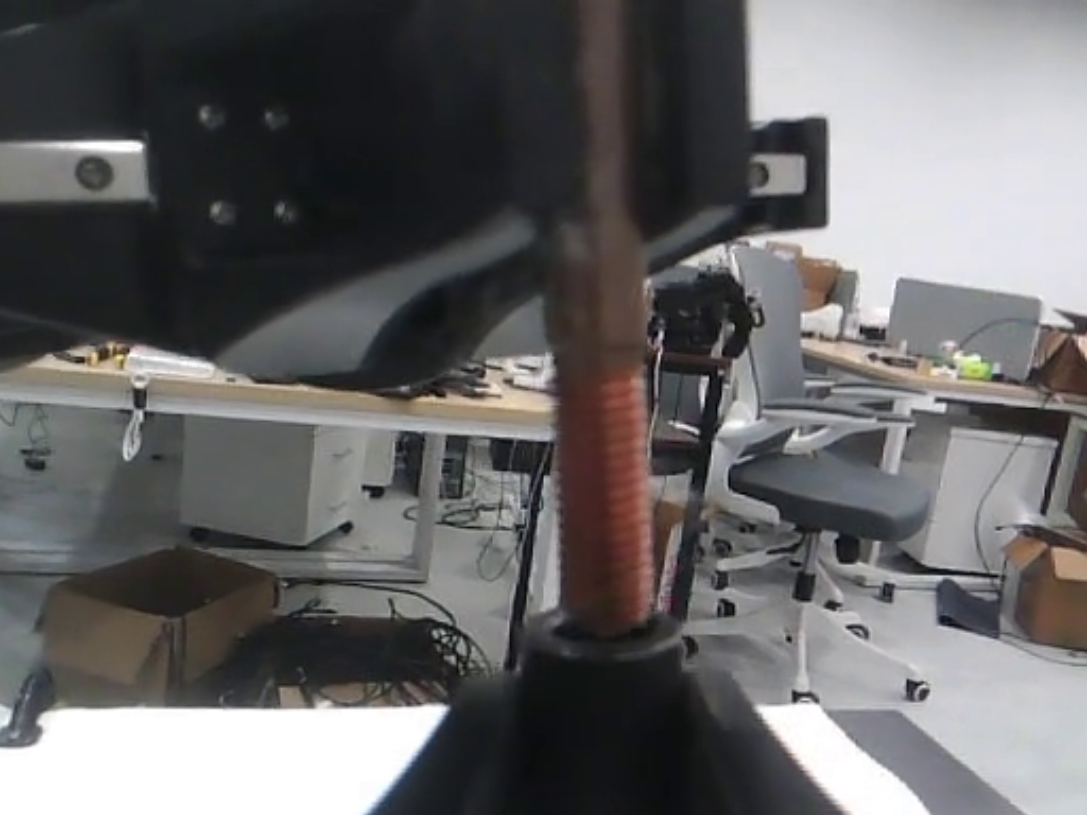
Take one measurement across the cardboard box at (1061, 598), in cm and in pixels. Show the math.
Actual size ≈ 29.7 cm
Edges: (1051, 643), (1073, 548)
Apparent size = √((1073 − 1051)² + (643 − 548)²) = 98 px
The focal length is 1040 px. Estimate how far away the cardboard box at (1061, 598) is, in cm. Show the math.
Depth = focal length × actual size / apparent size = 1040 × 29.7 / 98 = 315.2 cm
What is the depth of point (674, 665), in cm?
10.8
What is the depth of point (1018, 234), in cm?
505.2
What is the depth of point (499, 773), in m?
0.10
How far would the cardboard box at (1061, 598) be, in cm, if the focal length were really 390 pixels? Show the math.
Depth = focal length × actual size / apparent size = 390 × 29.7 / 98 = 118.2 cm
